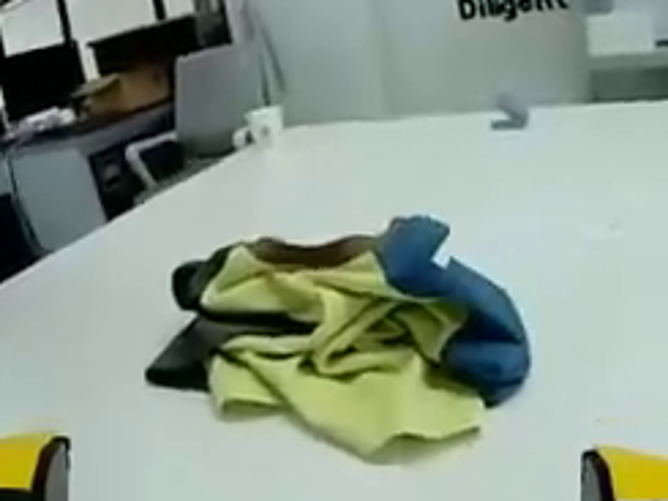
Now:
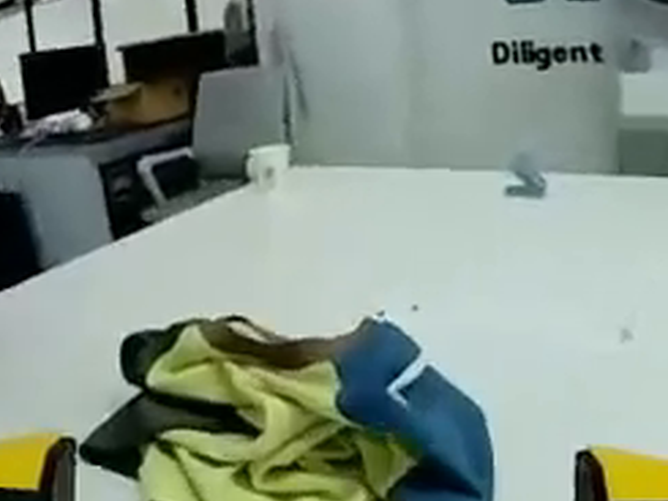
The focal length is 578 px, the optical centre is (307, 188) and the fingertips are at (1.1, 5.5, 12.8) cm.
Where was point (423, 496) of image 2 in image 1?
[476, 348]
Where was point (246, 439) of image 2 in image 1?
[304, 335]
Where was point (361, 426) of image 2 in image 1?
[411, 297]
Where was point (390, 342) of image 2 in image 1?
[422, 230]
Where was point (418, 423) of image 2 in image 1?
[459, 287]
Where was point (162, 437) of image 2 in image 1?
[225, 347]
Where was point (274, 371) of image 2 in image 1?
[322, 270]
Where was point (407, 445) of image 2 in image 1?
[452, 310]
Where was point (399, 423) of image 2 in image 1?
[444, 289]
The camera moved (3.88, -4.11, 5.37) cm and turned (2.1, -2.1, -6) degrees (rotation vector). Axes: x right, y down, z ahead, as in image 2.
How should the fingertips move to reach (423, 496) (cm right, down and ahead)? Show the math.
Same point in image 1: (476, 348)
Lens distortion: too large to triangulate
Estimated depth ≈ 26.8 cm
Right of the camera ≈ 6.1 cm
Down from the camera ≈ 16.2 cm
Offset = (right, down, depth) - fingertips = (6.1, 16.2, 26.8) - (1.1, 5.5, 12.8) = (5.0, 10.7, 14.0) cm
Is that point where the fingertips would close? no
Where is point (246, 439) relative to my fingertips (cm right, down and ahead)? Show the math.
Same point in image 1: (304, 335)
Lens distortion: too large to triangulate
Estimated depth ≈ 35.0 cm
Right of the camera ≈ -4.0 cm
Down from the camera ≈ 16.4 cm
Offset = (right, down, depth) - fingertips = (-4.0, 16.4, 35.0) - (1.1, 5.5, 12.8) = (-5.1, 10.9, 22.2) cm
Is that point where the fingertips would close? no
